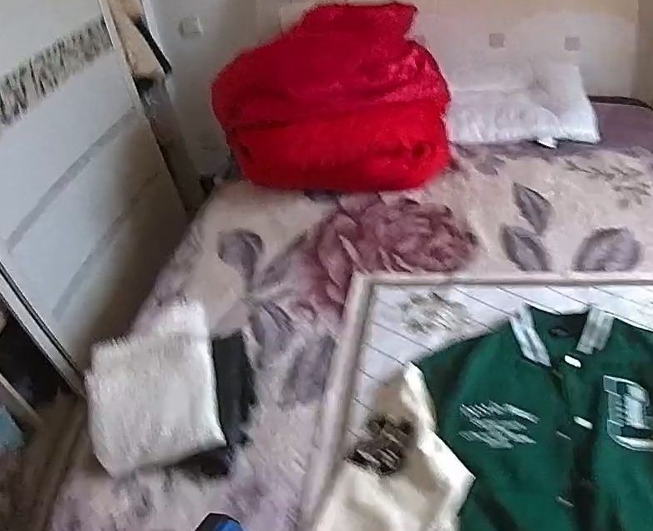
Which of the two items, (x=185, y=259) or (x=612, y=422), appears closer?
(x=612, y=422)

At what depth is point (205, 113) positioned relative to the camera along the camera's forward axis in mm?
2282

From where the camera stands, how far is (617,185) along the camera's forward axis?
4.105 feet

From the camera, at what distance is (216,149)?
7.869ft

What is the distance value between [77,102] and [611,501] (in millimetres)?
1944

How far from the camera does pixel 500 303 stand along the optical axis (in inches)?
40.08

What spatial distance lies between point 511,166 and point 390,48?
49.0 cm

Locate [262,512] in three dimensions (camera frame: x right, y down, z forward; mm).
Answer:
(-125, 406, 800)

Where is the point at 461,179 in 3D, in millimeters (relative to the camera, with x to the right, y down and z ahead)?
(367, -250, 1406)

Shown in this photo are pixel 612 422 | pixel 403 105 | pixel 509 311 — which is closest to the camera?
pixel 612 422

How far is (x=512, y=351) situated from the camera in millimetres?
902

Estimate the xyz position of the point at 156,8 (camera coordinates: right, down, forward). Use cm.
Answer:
(-80.0, -113.7, 198.7)

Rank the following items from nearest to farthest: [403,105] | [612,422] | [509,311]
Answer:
[612,422]
[509,311]
[403,105]

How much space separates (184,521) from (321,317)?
0.509m

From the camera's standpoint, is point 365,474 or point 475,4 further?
point 475,4

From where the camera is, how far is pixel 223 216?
152.8 centimetres

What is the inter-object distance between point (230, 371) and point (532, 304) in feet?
2.061

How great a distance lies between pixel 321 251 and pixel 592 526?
2.912ft

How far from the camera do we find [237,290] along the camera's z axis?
1.257 metres

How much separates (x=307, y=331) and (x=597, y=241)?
70.3 centimetres

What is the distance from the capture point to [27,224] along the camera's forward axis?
57.32 inches

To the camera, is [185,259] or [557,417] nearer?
[557,417]

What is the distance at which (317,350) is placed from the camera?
1042mm
